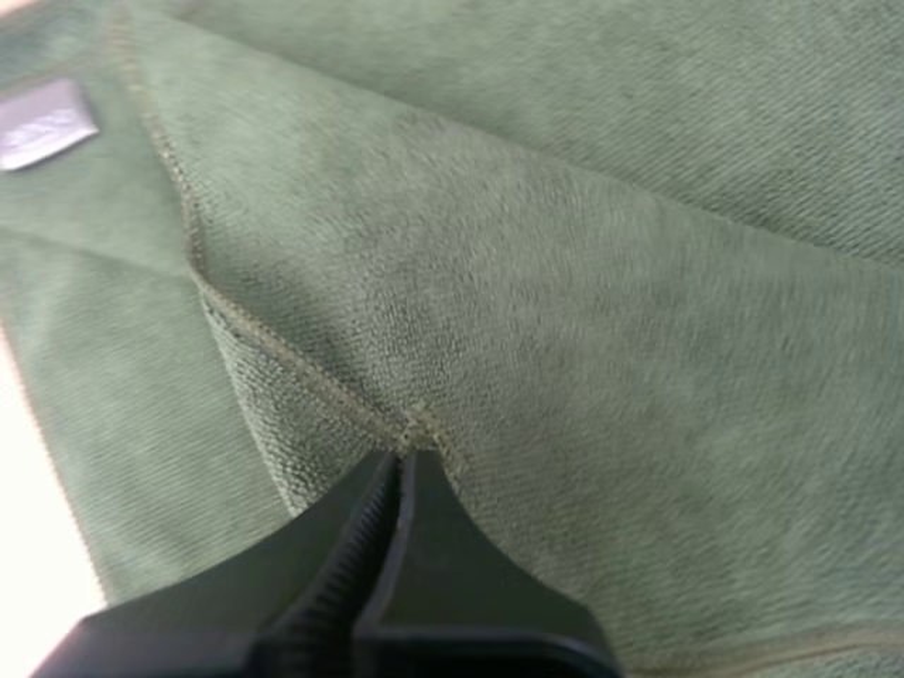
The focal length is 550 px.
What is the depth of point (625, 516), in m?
0.18
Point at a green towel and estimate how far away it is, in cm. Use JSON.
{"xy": [575, 246], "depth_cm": 19.3}
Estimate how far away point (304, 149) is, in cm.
20.9
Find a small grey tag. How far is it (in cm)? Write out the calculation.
Position in the image: (45, 120)
Edge pixels: (26, 91), (52, 156)
Span in pixels = √((52 - 26)² + (156 - 91)²) = 70 px
Real span ≈ 2.6 cm
Depth = focal length · real span / span in pixels = 550 · 2.6 / 70 = 20.4 cm
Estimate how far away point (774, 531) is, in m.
0.18
